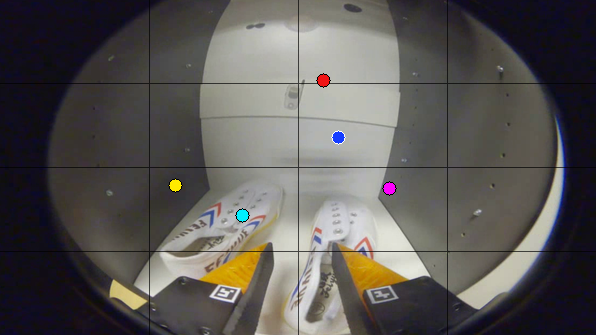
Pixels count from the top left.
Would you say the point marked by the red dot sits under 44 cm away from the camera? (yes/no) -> yes
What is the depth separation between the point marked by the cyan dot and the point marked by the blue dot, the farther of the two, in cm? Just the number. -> 8
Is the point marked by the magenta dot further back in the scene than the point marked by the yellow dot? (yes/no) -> yes
